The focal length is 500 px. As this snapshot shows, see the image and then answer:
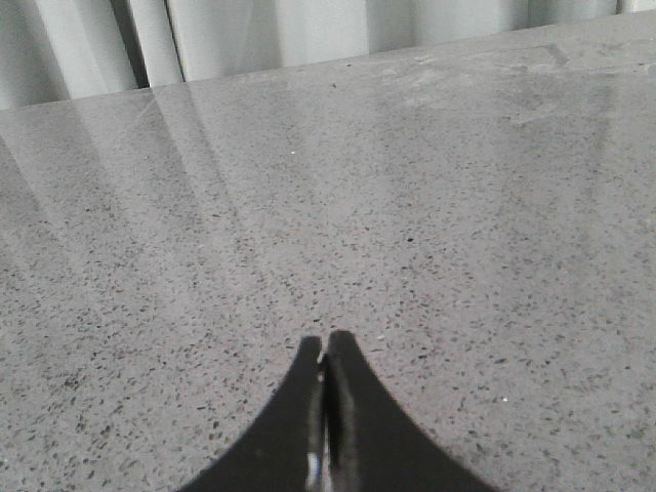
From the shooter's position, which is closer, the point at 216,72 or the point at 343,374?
the point at 343,374

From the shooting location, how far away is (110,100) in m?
0.593

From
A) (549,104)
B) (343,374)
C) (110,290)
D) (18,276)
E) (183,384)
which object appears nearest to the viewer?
(343,374)

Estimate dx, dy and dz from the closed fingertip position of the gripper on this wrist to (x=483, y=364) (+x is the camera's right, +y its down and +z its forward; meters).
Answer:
(0.056, 0.016, 0.072)

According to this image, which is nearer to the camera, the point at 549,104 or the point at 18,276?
the point at 18,276

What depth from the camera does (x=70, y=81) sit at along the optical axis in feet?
2.074

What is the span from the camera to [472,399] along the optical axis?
0.576 ft

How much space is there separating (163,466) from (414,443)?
12.9 cm

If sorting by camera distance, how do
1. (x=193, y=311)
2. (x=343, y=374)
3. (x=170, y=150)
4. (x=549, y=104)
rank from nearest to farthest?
(x=343, y=374), (x=193, y=311), (x=549, y=104), (x=170, y=150)

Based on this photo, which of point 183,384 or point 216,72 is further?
point 216,72

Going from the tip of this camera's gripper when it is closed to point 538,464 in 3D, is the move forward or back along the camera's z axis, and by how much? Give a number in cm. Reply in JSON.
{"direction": "forward", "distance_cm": 3.6}

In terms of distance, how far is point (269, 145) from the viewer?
1.346 feet

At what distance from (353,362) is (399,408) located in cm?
1.7

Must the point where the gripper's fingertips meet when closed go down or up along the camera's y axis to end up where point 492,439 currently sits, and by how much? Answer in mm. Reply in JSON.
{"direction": "down", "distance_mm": 33}

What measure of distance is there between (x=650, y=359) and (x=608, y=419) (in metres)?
0.034

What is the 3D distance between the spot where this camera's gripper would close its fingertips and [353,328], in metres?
0.098

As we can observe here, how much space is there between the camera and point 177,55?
2.011 feet

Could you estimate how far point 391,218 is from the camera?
285 mm

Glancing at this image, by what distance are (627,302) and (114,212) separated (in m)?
0.301

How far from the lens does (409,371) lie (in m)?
0.190

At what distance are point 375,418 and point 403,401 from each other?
108 millimetres

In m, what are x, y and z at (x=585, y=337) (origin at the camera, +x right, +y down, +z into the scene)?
(0.098, 0.039, 0.192)

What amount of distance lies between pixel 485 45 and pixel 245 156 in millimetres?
331

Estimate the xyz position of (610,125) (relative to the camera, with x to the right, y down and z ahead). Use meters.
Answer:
(0.194, -0.074, 0.345)

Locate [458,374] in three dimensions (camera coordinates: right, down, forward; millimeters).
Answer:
(49, 51, 186)

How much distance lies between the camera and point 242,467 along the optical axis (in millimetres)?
65

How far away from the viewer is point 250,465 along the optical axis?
66mm
